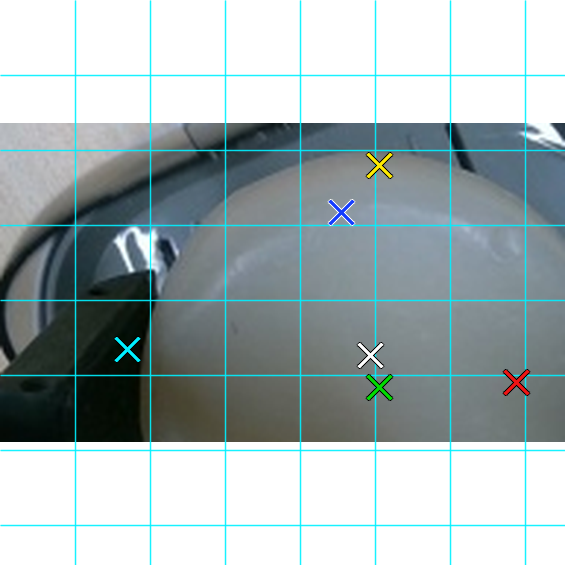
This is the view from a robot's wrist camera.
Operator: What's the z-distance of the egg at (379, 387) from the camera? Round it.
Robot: ~8 centimeters
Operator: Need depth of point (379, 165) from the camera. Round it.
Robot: ~8 centimeters
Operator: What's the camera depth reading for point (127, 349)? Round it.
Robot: ~8 centimeters
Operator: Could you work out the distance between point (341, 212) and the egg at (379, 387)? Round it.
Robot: ~2 centimeters
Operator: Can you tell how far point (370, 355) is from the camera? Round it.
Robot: ~8 centimeters
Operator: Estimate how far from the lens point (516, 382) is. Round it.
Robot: ~8 centimeters
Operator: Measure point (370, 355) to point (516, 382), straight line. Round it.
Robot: ~2 centimeters
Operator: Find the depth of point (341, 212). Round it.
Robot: ~7 centimeters
